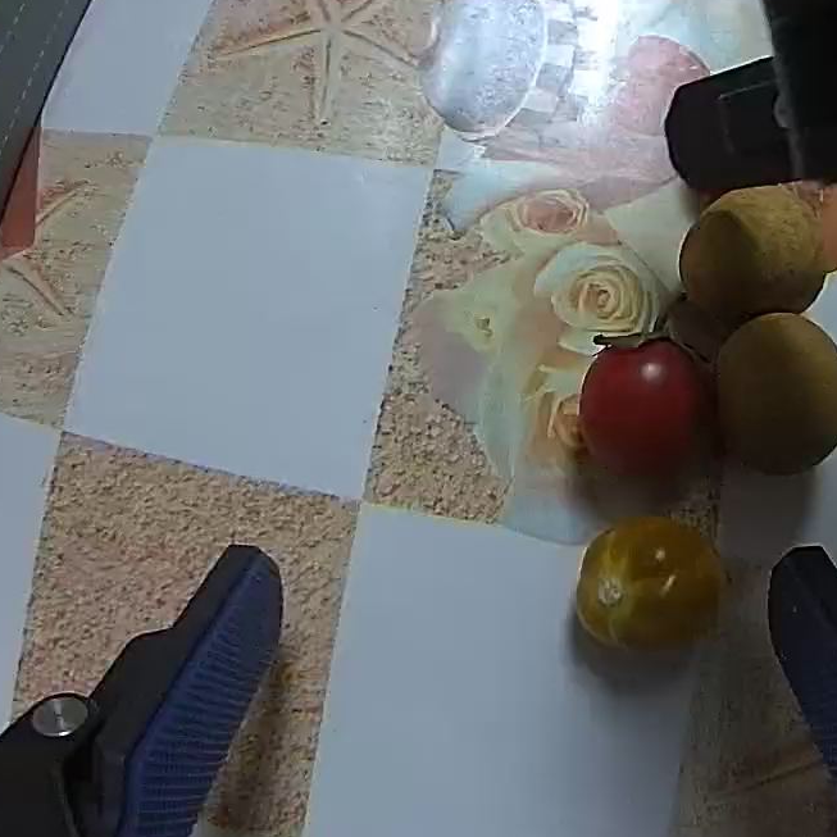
Jaw opening for the red tomato seen at 646,392 in cm?
Answer:
2.1
How far apart, point to point, are the red tomato seen at 646,392 and the tan round fruit seen at 782,376 in cm?
Answer:
2.2
Along the viewing direction, how far away is the tan round fruit seen at 782,376 in cm?
Answer:
12.2
